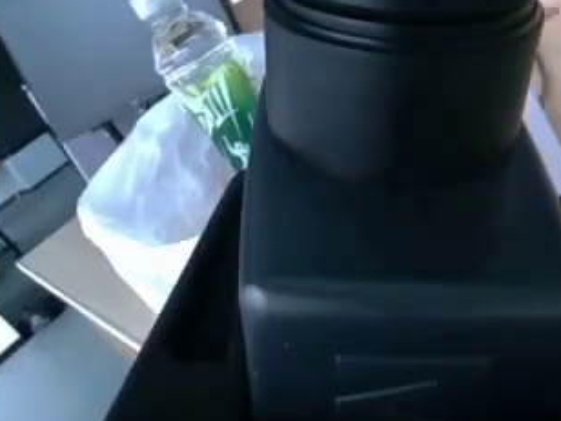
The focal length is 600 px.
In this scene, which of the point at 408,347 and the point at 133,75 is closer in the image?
the point at 408,347

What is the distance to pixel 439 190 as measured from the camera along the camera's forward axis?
0.239 ft

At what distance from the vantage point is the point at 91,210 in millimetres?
505

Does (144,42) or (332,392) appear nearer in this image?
(332,392)

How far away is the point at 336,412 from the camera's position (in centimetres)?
7.2

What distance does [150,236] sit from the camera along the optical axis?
541mm

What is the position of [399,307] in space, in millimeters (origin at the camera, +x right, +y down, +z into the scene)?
(13, 10, 62)

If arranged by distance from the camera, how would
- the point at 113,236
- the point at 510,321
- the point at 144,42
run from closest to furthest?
1. the point at 510,321
2. the point at 113,236
3. the point at 144,42

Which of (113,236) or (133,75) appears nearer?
(113,236)

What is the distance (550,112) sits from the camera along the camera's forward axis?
0.43 meters

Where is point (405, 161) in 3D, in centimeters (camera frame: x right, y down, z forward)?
(1.5, -0.6, 7.1)

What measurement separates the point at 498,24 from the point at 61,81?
1290mm

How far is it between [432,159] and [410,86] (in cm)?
1.0

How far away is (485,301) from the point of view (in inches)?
2.43

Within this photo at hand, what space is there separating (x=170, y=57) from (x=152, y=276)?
0.612 feet

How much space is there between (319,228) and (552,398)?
0.03m

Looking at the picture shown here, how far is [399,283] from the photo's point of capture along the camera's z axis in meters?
0.06

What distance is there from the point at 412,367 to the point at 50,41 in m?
1.27

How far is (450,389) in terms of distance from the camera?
0.07m

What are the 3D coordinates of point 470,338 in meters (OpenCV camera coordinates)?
(0.020, 0.014, 0.063)

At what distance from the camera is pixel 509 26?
6.5 cm

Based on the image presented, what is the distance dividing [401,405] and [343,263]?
0.76 inches

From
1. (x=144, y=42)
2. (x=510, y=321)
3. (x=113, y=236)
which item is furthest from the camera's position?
(x=144, y=42)
